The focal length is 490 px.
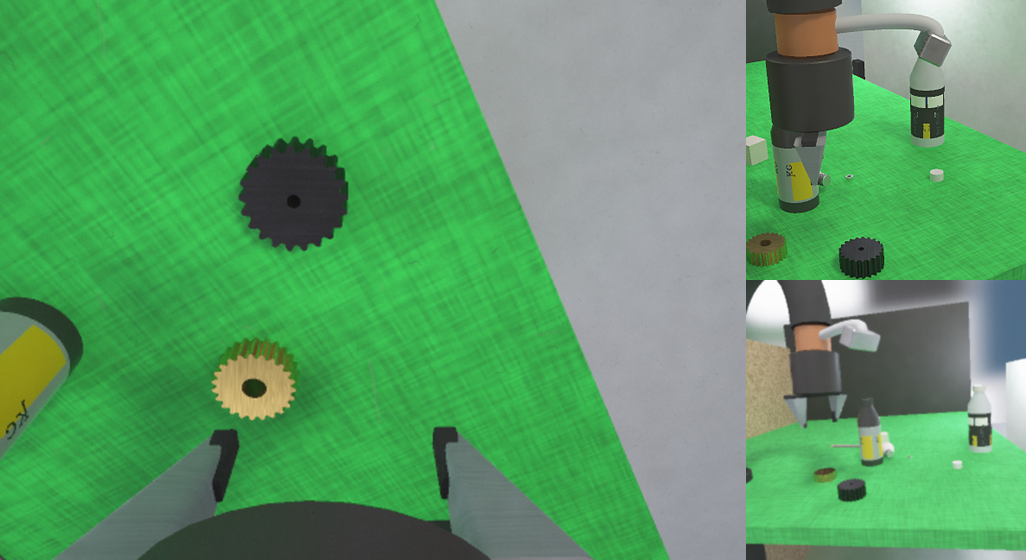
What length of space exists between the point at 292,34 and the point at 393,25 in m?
0.04

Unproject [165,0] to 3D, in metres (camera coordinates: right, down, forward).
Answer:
(-0.084, -0.113, 0.199)

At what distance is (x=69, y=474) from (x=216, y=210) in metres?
0.21

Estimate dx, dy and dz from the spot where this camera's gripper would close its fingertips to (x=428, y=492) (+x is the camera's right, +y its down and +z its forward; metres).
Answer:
(0.049, 0.100, 0.195)

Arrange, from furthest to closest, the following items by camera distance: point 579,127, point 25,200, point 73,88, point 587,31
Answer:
1. point 579,127
2. point 587,31
3. point 25,200
4. point 73,88

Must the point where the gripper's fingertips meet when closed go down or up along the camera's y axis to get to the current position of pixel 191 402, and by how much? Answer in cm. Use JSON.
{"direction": "down", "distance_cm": 2.8}

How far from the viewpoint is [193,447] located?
309 mm

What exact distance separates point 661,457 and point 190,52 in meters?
1.65

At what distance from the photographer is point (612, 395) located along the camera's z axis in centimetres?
131.8

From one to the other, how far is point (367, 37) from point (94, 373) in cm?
23.4

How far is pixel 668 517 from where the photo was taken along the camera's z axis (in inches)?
61.31

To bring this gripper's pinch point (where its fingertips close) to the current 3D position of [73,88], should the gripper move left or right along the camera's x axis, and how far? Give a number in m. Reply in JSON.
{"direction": "left", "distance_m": 0.119}

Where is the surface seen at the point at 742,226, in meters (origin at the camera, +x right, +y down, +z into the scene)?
(0.832, -0.120, 1.106)

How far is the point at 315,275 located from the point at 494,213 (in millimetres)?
97

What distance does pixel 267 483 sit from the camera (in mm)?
327

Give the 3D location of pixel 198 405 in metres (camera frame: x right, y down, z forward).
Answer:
(-0.104, 0.076, 0.294)

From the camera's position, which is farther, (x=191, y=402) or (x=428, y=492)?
(x=428, y=492)

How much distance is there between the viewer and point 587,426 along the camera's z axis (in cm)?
31.5

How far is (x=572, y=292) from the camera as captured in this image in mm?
1166

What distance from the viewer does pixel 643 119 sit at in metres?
0.99

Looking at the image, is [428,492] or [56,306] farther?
[428,492]

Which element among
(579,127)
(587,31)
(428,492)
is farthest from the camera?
(579,127)

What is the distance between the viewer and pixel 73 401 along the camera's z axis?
0.29 meters

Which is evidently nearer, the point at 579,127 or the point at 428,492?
the point at 428,492

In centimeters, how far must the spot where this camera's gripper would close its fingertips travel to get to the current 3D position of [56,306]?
19.9

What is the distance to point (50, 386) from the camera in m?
0.24

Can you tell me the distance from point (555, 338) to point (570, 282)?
941mm
